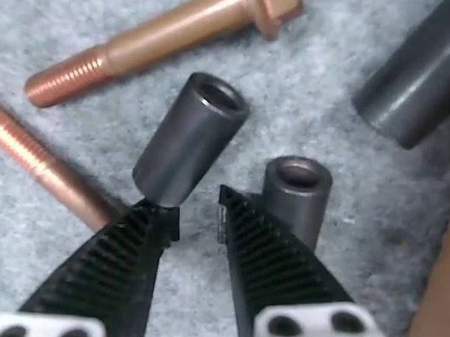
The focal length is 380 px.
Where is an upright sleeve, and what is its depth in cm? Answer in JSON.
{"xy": [295, 189], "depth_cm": 9.8}
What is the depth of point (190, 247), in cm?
13.6
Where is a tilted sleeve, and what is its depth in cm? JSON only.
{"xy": [191, 139], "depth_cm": 9.3}
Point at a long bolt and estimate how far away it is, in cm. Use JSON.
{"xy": [165, 38], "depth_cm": 8.7}
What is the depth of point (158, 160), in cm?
9.9
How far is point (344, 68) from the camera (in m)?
0.10
